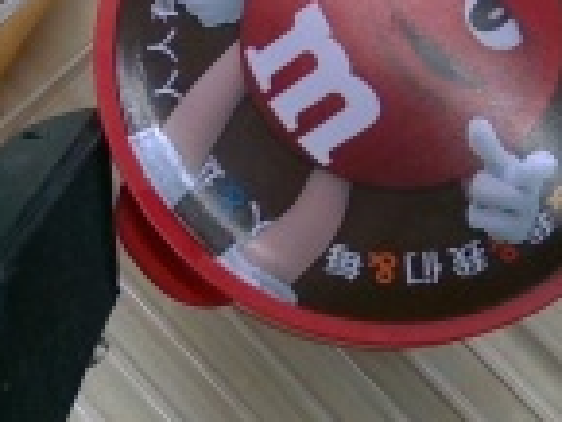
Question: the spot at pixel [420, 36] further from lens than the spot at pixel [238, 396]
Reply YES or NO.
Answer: NO.

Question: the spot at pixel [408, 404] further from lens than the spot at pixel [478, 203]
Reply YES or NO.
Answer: YES.

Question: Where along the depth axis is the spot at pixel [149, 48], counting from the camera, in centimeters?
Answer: About 7.5cm.

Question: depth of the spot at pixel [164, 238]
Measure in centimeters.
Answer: About 7.5cm.

